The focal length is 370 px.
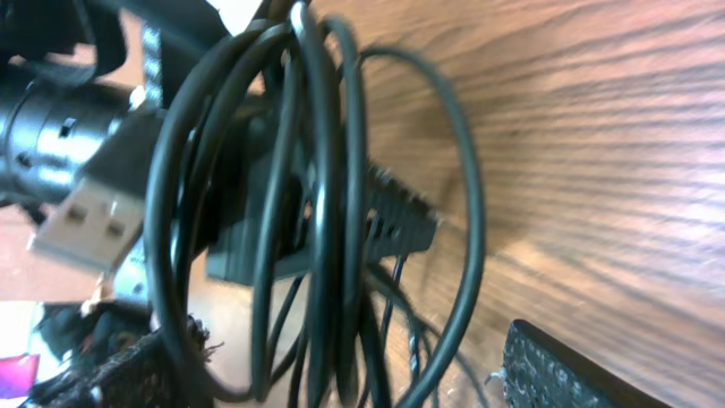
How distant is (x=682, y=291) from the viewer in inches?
5.39

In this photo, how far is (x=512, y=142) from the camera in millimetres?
197

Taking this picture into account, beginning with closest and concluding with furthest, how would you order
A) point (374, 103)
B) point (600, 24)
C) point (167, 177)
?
point (167, 177) < point (600, 24) < point (374, 103)

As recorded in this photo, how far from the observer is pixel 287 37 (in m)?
0.10

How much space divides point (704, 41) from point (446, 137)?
0.397 feet

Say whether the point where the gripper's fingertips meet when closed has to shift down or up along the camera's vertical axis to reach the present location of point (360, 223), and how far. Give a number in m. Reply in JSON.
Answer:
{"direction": "up", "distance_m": 0.029}

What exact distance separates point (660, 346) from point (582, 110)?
0.10 meters

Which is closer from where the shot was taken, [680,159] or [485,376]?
[680,159]

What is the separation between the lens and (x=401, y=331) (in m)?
0.24

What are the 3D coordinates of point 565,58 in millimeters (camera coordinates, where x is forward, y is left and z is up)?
(181, -102, 71)

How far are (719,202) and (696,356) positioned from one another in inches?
2.23

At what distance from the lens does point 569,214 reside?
171mm

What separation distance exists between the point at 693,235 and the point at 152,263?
0.595 feet

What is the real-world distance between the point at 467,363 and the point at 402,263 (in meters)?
0.07

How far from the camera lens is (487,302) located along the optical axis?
0.20 m

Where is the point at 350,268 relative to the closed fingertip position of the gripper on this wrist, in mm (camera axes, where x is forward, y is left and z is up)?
(0, 2, 18)

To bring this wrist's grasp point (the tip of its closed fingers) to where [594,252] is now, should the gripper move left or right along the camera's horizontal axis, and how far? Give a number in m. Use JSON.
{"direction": "right", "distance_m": 0.104}

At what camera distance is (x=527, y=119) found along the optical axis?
192 millimetres

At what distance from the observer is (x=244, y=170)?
0.406 ft

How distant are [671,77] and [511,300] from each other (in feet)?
0.39

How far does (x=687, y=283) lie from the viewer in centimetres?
13.6

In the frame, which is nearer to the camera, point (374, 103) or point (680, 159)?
point (680, 159)

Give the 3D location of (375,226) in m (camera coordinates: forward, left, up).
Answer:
(0.143, -0.006, -0.009)

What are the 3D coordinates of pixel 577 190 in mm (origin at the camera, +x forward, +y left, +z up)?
(169, -101, 5)

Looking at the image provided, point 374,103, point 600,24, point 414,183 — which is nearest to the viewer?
point 600,24

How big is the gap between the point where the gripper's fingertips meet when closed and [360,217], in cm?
3.1

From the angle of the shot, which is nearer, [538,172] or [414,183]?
[538,172]
